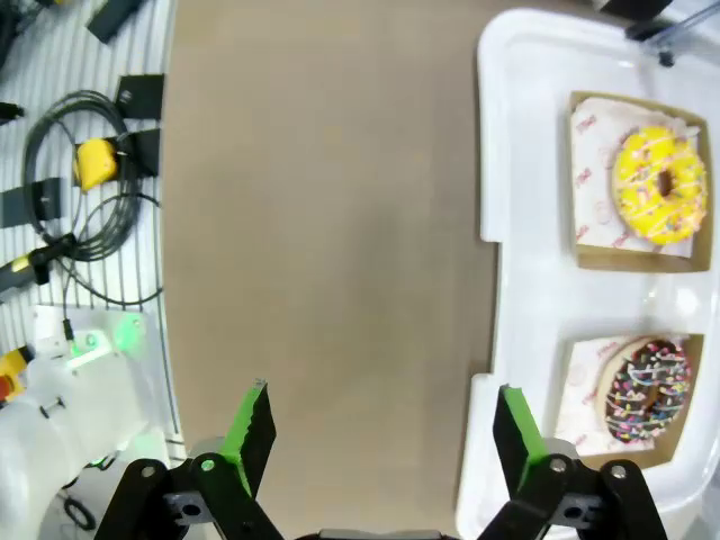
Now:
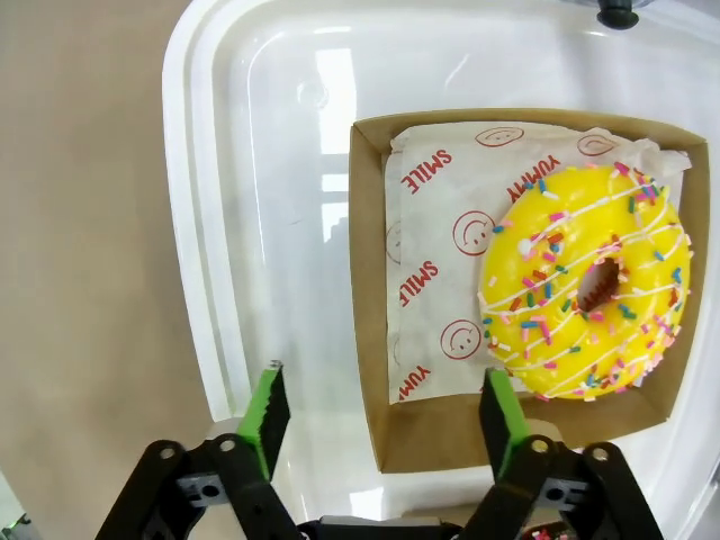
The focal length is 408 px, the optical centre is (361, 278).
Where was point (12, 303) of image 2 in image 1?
[292, 174]
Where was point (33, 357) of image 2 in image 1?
[300, 218]
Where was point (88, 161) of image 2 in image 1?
[397, 87]
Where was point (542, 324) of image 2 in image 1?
[645, 190]
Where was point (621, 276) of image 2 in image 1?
[673, 180]
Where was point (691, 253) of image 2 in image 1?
[705, 172]
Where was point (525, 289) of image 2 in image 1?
[637, 172]
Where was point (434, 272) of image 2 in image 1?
[590, 174]
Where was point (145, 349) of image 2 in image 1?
[420, 207]
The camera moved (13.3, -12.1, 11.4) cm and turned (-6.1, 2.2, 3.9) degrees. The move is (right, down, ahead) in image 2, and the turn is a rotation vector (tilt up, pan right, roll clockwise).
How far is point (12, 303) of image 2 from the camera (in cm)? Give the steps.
Same point in image 1: (292, 174)
Lens distortion: too large to triangulate
Depth by eye ≈ 17.5 cm
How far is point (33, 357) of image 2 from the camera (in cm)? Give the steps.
Same point in image 1: (300, 218)
Lens distortion: too large to triangulate
Depth by eye ≈ 18.3 cm
